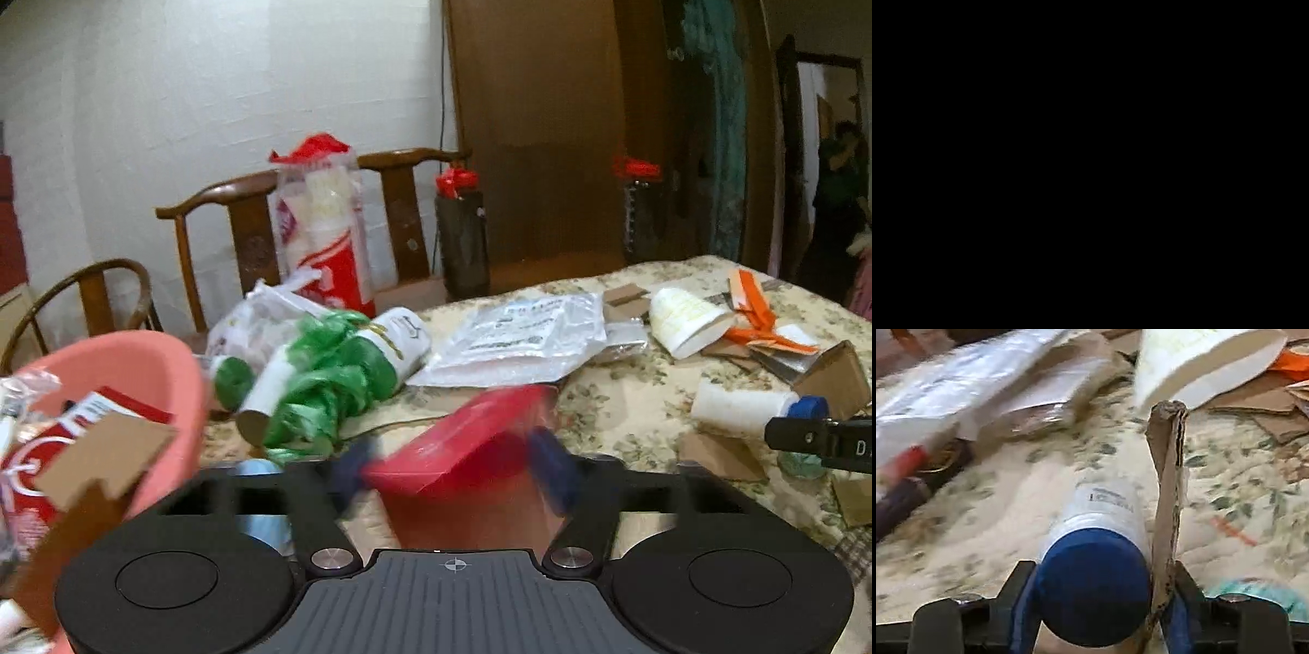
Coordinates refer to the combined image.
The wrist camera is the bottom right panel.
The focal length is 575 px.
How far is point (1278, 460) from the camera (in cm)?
26.5
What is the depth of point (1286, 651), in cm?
7.7
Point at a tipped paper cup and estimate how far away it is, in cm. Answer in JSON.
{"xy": [1201, 358], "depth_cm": 30.5}
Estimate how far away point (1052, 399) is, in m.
0.317
